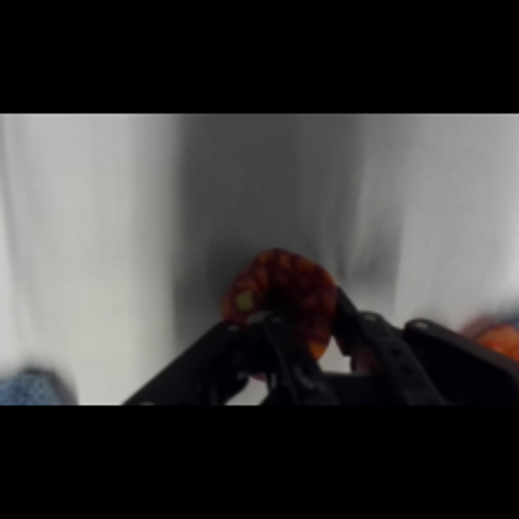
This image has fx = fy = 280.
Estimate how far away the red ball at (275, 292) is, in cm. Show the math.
Real size ≈ 5.0 cm
Edges: (238, 277), (332, 316)
Apparent size = √((332 - 238)² + (316 - 277)²) = 102 px
Depth = focal length × real size / apparent size = 280 × 5.0 / 102 = 13.7 cm
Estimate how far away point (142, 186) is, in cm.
16.1
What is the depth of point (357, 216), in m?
0.176
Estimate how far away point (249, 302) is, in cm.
13.9
